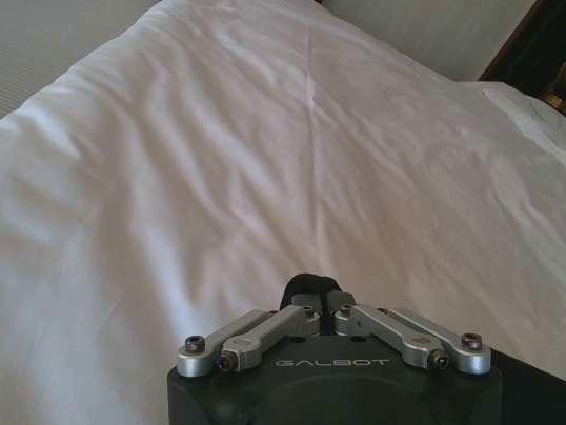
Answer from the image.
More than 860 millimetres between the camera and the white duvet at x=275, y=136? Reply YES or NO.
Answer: NO.
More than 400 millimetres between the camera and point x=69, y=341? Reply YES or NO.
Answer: NO.
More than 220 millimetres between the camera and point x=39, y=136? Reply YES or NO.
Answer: YES.
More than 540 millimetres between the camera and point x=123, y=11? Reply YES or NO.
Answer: YES.
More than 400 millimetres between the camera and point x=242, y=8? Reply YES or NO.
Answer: YES.
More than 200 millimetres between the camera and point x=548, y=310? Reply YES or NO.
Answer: YES.
